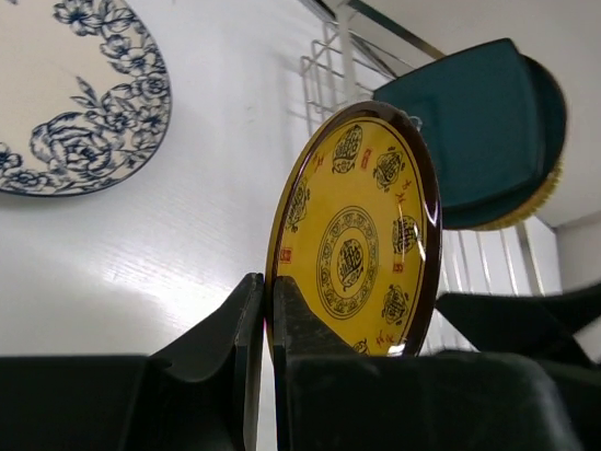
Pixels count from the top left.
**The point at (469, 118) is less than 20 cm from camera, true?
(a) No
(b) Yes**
a

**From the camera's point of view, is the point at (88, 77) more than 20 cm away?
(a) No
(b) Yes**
b

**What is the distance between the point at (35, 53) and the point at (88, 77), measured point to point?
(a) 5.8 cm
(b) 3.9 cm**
b

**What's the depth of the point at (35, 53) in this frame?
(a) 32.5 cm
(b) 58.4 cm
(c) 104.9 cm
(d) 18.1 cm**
a

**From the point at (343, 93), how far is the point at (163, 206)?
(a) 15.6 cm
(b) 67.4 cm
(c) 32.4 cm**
c

